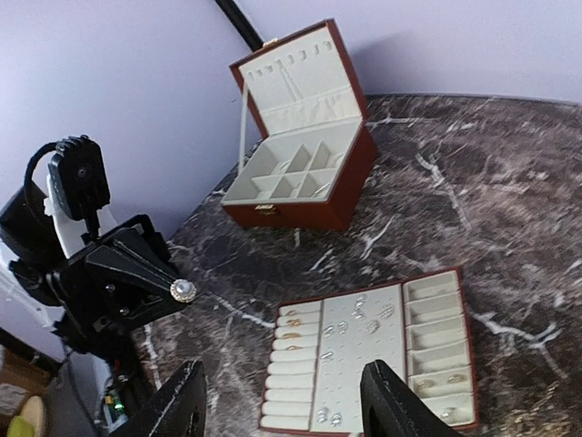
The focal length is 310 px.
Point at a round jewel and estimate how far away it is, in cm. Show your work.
Location: (184, 289)
Edge pixels: (183, 279), (183, 302)
Size in pixels = 302 - 279 = 23 px
Actual size ≈ 1.3 cm
Depth = focal length × actual size / size in pixels = 310 × 1.3 / 23 = 17.5 cm
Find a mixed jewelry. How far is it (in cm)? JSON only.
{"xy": [343, 327], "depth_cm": 30.2}
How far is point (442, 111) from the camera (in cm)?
46.9
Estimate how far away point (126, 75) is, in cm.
61.0
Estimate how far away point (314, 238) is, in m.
0.447
